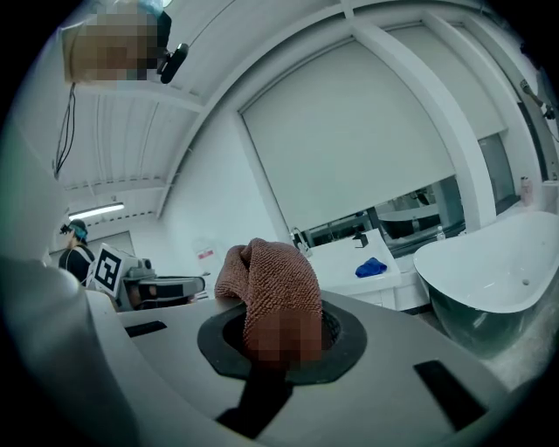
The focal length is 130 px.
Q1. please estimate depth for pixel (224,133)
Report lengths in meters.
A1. 1.25

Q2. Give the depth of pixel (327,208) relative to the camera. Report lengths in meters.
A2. 1.01

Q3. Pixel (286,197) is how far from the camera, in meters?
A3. 1.19

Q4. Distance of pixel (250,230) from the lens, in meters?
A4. 1.26

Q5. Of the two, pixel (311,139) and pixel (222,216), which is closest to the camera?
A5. pixel (311,139)

